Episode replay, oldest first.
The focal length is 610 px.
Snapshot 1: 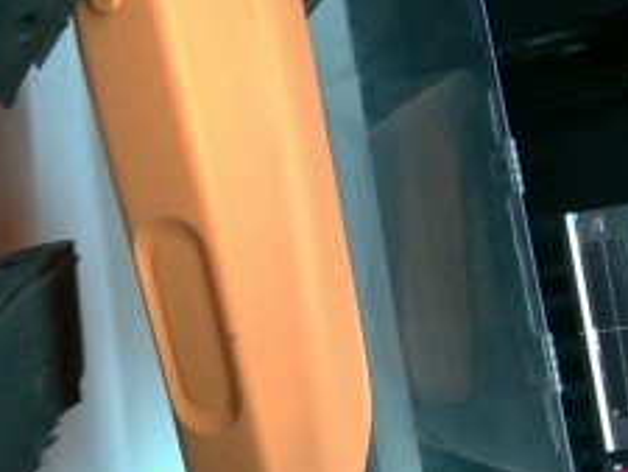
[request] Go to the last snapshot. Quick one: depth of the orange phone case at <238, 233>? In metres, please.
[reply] Approx. 0.062 metres
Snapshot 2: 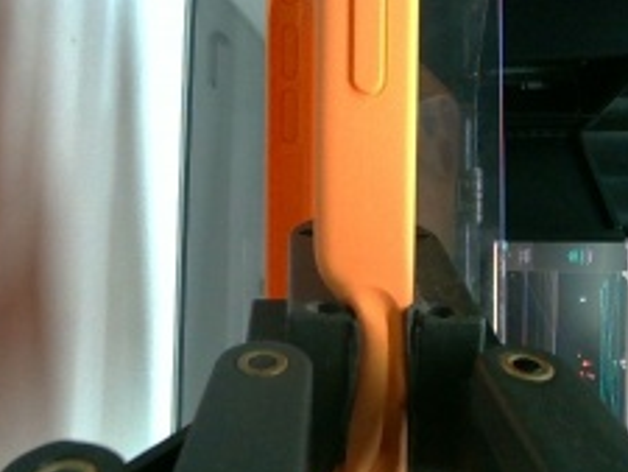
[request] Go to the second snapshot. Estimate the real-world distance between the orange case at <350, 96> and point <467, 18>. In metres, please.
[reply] Approx. 0.120 metres
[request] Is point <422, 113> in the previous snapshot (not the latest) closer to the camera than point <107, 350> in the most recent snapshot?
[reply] No
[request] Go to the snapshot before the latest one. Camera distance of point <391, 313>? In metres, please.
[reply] Approx. 0.384 metres
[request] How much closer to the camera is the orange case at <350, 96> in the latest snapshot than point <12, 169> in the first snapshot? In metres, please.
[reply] 0.054 metres
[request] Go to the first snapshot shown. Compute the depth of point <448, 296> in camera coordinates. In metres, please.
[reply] Approx. 0.351 metres
